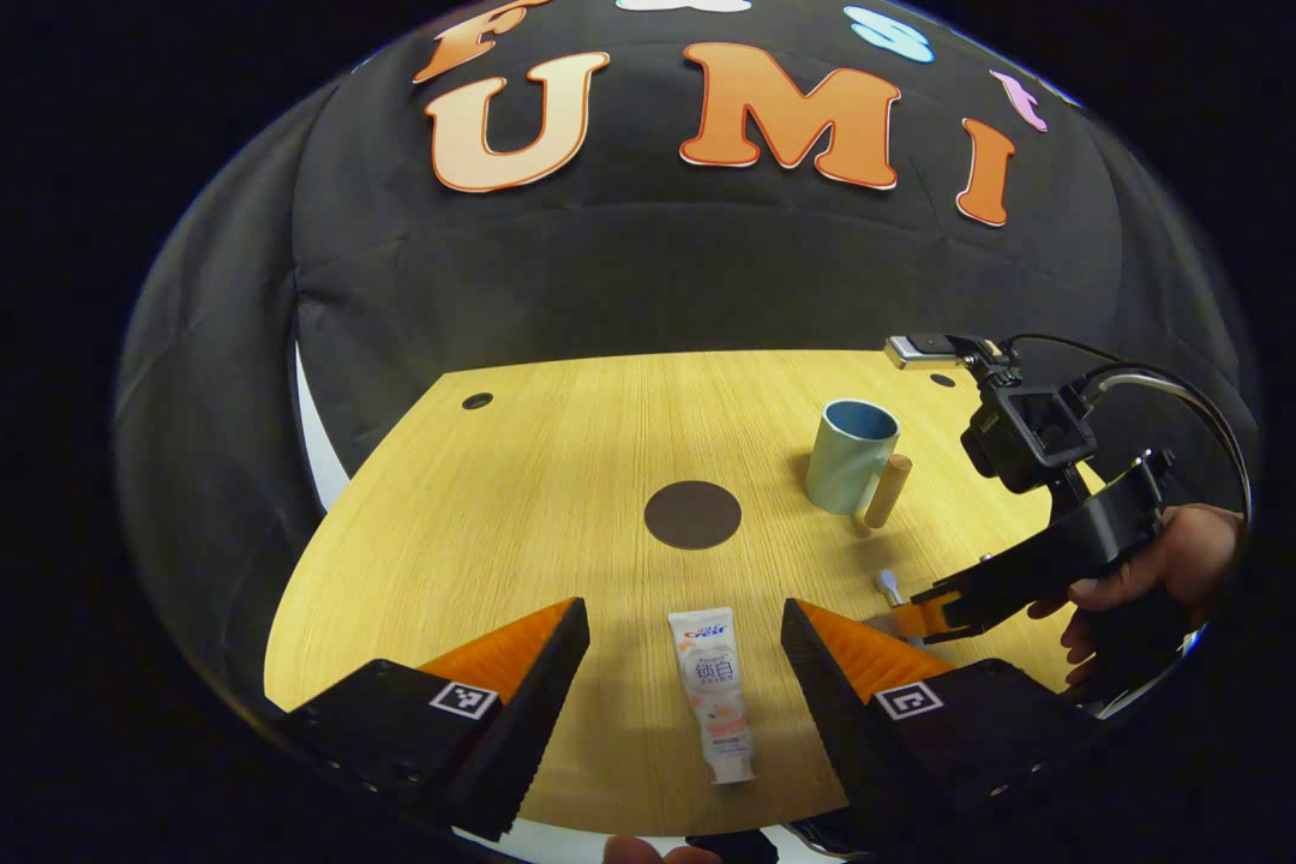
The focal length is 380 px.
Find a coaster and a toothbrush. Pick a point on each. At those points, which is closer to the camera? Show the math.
Coaster: at (693, 516), depth: about 38.3 cm
Toothbrush: at (888, 586), depth: about 28.5 cm
Compare the depths: 28.5 < 38.3
Answer: toothbrush
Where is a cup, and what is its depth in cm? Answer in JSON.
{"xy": [847, 456], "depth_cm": 32.6}
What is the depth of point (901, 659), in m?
0.087
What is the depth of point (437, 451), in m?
0.475
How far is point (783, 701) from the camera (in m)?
0.215
